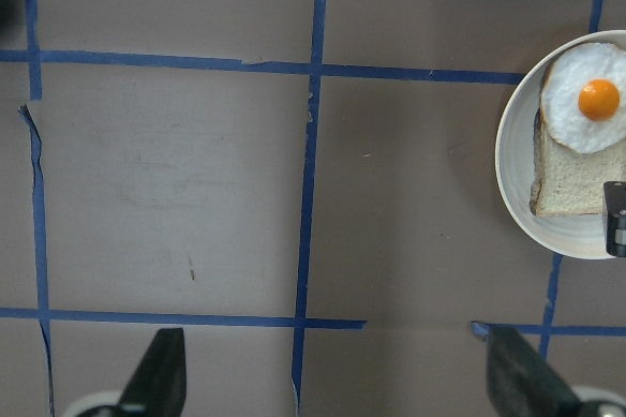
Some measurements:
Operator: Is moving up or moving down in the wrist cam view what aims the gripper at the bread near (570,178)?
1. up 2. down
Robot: 1
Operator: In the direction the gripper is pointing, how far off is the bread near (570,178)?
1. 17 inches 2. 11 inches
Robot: 2
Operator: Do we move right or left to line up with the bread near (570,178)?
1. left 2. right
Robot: 2
